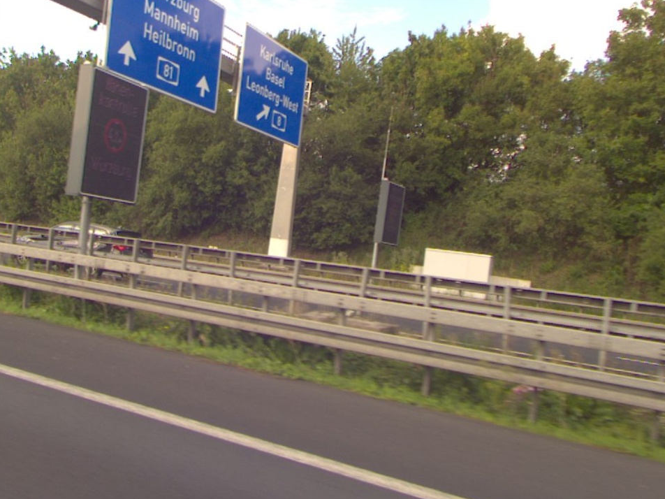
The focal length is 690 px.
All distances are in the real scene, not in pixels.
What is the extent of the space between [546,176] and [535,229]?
10.8 ft

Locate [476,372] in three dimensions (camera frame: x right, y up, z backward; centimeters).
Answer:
(175, -147, -875)

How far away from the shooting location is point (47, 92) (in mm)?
46360

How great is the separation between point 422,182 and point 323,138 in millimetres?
5007

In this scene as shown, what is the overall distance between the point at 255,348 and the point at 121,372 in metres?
3.21

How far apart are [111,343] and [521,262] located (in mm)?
23414

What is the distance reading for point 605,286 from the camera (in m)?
28.4

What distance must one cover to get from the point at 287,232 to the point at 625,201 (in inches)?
568

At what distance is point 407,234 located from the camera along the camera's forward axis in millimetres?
33771

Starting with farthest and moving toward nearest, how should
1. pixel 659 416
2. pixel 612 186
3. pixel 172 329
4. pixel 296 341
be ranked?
1. pixel 612 186
2. pixel 172 329
3. pixel 296 341
4. pixel 659 416

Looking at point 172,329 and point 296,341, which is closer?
point 296,341

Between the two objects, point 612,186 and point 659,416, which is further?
point 612,186

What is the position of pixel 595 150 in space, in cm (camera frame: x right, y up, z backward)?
(1109, 404, -3114)

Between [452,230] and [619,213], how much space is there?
6881 millimetres

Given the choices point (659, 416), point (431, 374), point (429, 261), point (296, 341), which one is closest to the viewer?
point (659, 416)

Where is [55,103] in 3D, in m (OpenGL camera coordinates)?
(-19.34, 9.82, -46.44)

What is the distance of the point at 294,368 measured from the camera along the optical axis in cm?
990

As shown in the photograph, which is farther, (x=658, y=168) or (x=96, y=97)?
(x=658, y=168)

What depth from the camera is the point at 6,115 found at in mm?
46430

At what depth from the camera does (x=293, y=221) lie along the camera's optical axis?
1186 inches

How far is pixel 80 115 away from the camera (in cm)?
1305

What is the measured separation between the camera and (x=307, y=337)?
9861 mm

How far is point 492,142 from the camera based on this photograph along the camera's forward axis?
1314 inches
